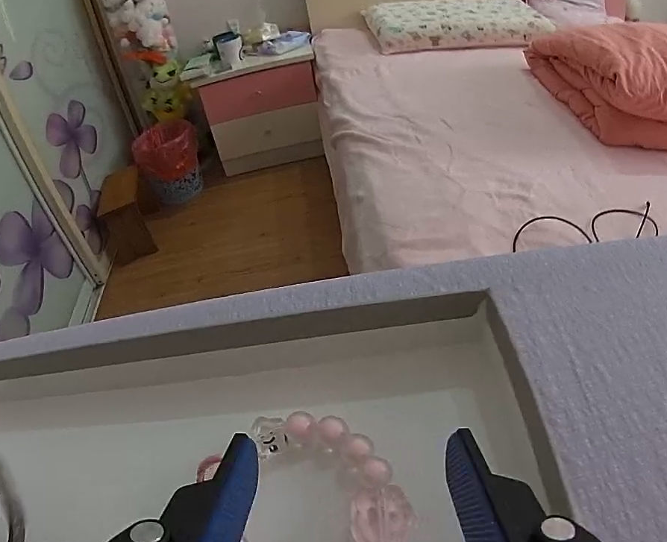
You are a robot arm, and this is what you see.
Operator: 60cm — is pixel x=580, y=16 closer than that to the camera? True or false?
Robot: false
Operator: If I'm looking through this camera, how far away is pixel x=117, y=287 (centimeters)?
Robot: The depth is 148.0cm.
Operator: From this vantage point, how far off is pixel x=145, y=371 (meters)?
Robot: That's 0.209m.
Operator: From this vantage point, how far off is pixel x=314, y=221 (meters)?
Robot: That's 1.537m.
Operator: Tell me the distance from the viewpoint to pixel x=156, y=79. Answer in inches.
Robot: 65.6in or so.
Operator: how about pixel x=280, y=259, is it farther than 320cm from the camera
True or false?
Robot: false
